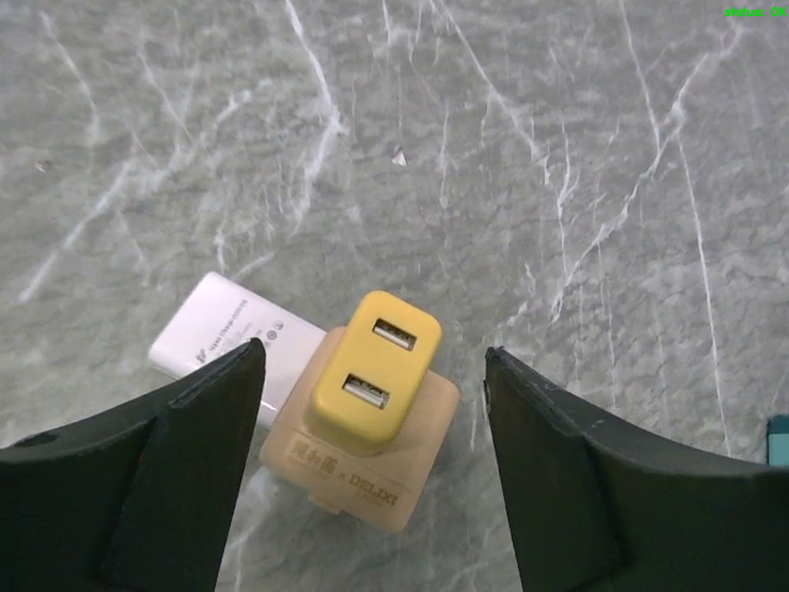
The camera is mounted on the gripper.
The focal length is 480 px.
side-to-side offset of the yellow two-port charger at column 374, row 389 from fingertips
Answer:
Approximately 0.1 centimetres to the right.
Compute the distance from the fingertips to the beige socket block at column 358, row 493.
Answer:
4.9 centimetres from the fingertips.
